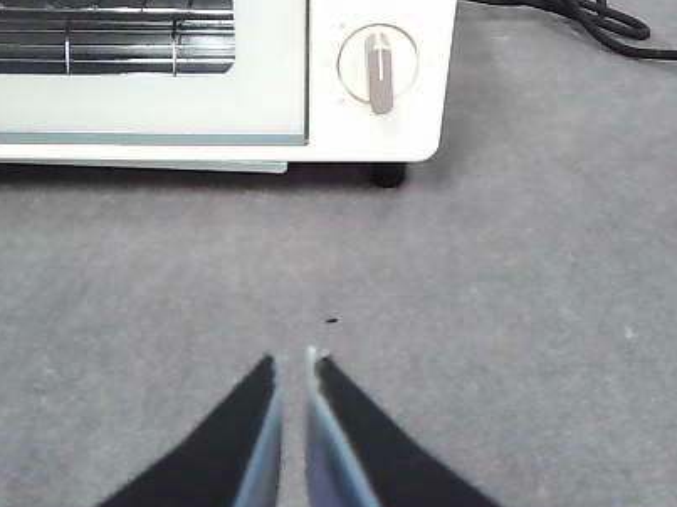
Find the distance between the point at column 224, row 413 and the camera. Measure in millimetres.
It's roughly 104 mm from the lens.
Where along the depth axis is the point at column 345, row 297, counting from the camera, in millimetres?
Looks like 333 mm.
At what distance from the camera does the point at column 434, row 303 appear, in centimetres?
33 cm, roughly.
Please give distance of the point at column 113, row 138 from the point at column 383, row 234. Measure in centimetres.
Approximately 14 cm.
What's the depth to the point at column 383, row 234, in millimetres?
I'd estimate 372 mm.
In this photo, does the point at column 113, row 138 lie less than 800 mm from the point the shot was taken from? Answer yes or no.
Yes
